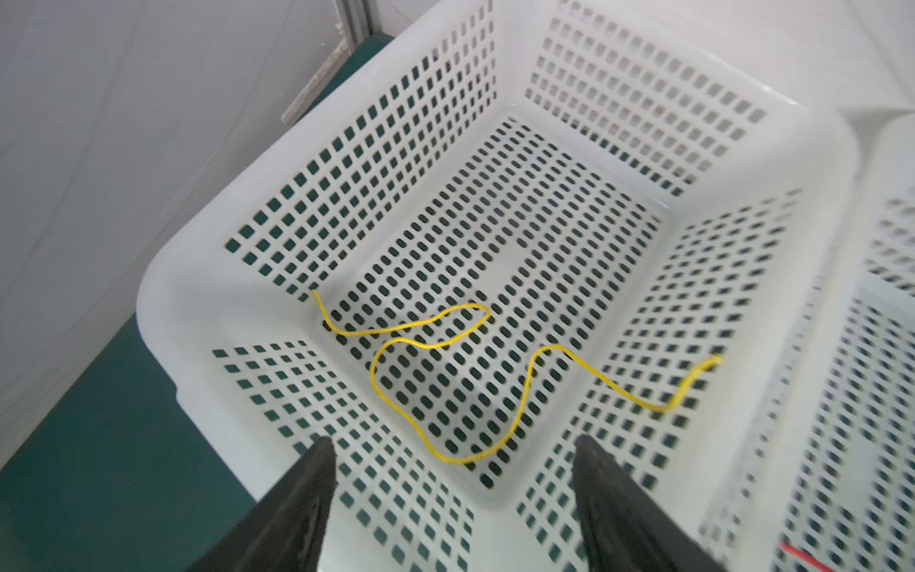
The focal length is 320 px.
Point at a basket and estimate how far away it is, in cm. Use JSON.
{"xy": [548, 168], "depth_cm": 29.2}
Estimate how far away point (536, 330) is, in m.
0.249
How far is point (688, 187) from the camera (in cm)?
26.1
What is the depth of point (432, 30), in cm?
20.6
